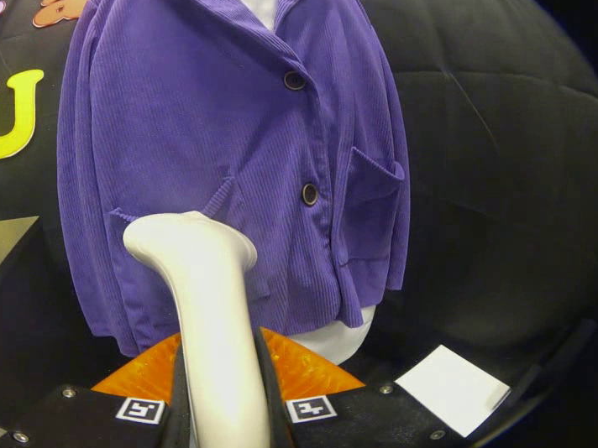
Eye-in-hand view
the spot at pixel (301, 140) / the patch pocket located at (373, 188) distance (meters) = 0.10
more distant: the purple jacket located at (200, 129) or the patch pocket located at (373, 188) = patch pocket
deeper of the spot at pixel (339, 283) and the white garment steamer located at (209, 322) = spot at pixel (339, 283)
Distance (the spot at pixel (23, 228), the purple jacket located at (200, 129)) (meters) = 0.24
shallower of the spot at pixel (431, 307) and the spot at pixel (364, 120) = spot at pixel (364, 120)
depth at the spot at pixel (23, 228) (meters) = 0.19
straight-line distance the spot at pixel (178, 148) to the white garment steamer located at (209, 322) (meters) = 0.17
